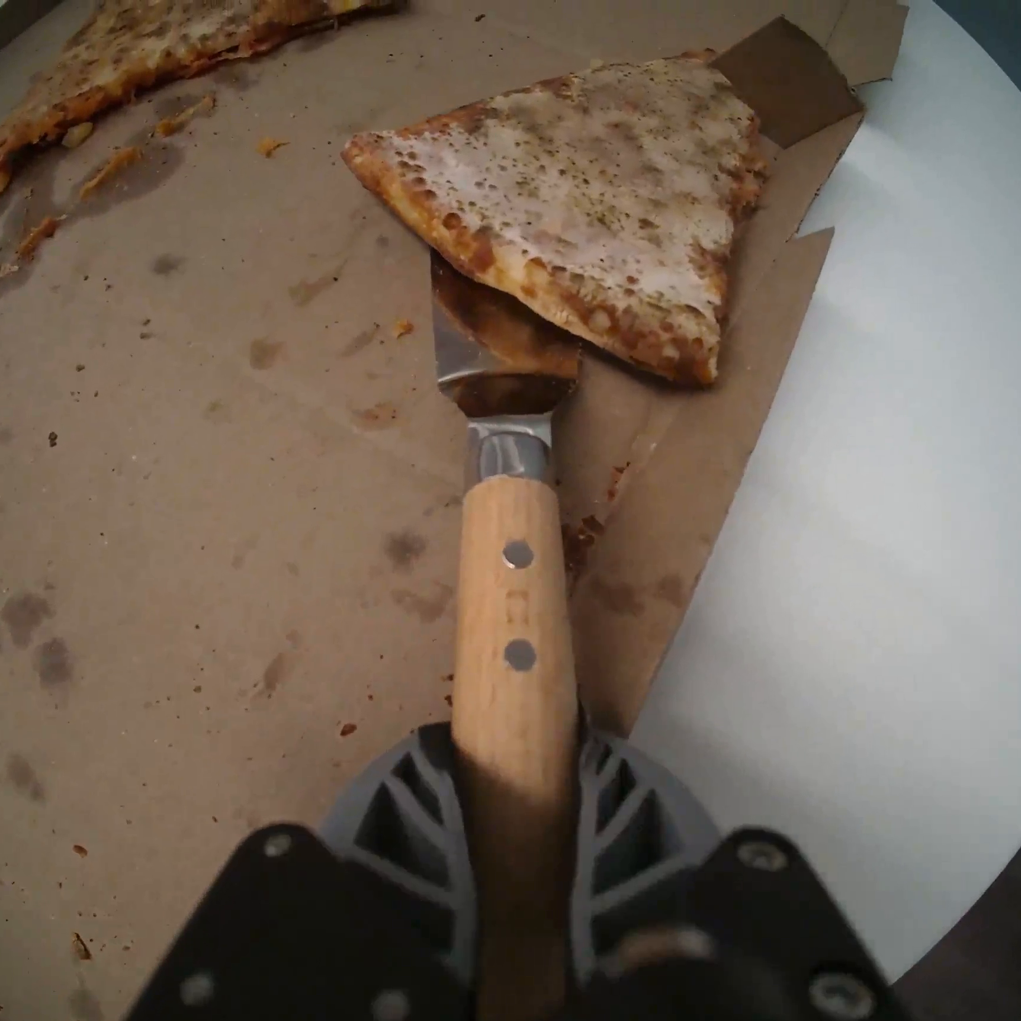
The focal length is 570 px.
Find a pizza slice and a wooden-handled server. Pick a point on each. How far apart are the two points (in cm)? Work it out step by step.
Pizza slice: at (596, 193), depth ≈ 16.7 cm
Wooden-handled server: at (506, 365), depth ≈ 14.9 cm
Gap across the image ≈ 6.8 cm
Depth gap = 16.7 - 14.9 = 1.8 cm
Straight-line distance = sqrt(gap across the image^2 + depth gap^2) = sqrt(6.8^2 + 1.8^2) = 7.0 cm
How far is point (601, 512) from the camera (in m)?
0.162
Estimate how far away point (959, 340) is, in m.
0.193
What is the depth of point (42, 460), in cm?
15.3
